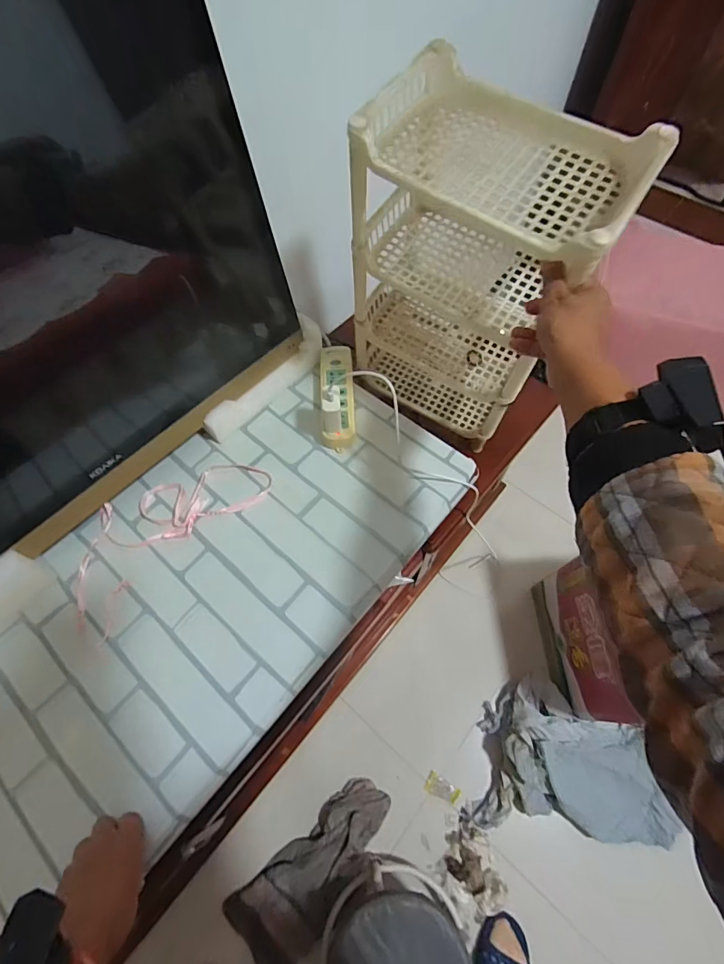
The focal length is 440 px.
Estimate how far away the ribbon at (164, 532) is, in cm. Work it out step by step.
Endpoints: (81, 626), (261, 468)
Physical size ≈ 35.0 cm
Apparent size = √((261 - 81)² + (626 - 468)²) = 240 px
Distance = focal length × physical size / apparent size = 440 × 35.0 / 240 = 64.2 cm
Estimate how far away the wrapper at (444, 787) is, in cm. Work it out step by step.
Endpoints: (426, 779), (458, 801)
Physical size ≈ 8.8 cm
Apparent size = √((458 - 426)² + (801 - 779)²) = 39 px
Distance = focal length × physical size / apparent size = 440 × 8.8 / 39 = 99.3 cm
